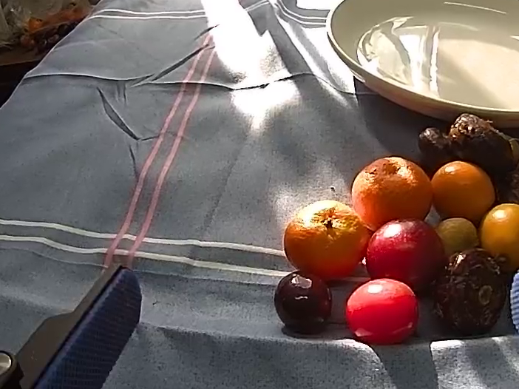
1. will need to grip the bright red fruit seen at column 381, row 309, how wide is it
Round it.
About 3 centimetres
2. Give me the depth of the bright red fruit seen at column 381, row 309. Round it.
About 19 centimetres
